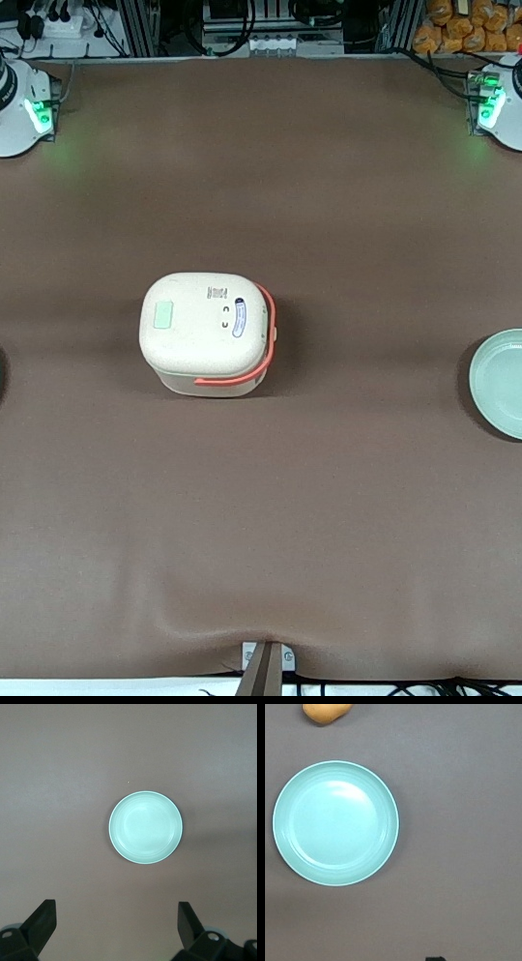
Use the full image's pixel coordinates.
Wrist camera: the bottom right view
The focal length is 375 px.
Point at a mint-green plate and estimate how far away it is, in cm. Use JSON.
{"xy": [335, 822], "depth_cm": 60.4}
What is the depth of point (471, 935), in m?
0.634
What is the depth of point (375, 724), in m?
0.601
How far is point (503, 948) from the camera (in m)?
0.637
